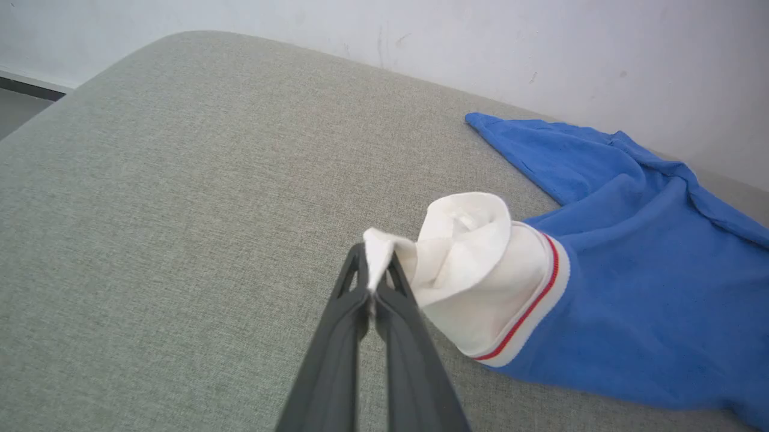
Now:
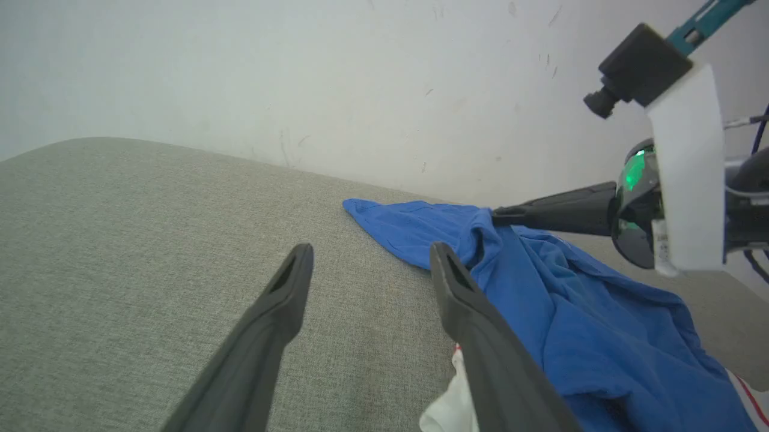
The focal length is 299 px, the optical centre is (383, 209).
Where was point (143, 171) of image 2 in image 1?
[269, 71]
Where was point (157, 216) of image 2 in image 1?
[303, 121]
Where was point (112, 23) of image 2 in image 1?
out of view
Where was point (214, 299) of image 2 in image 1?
[380, 204]
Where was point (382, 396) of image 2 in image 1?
hidden
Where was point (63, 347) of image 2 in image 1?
[271, 236]
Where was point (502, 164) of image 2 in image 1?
[624, 80]
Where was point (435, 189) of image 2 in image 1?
[537, 104]
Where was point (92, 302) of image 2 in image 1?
[281, 199]
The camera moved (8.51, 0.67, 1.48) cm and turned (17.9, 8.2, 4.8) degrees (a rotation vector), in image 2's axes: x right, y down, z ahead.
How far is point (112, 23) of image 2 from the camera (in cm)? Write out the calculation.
Match in image 1: out of view, so can't triangulate
Depth by eye ~ 45.3 cm
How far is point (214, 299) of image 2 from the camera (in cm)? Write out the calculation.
Match in image 1: (380, 204)
Lens distortion: small
With the camera's turn undone = (380, 204) rotated by (-17.9, -8.2, -4.8) degrees = (339, 303)
Parallax in x = 339 - 214 = 125 px
Pixels from centre = 339 - 383 = -44 px
Depth = (focal length * move right - pixels from centre * move ahead) / parallax = (299 * 8.51 - (-44) * 1.48) / 125 = (2544.49 - (-65.12)) / 125 = 2609.61 / 125 = 20.9 cm
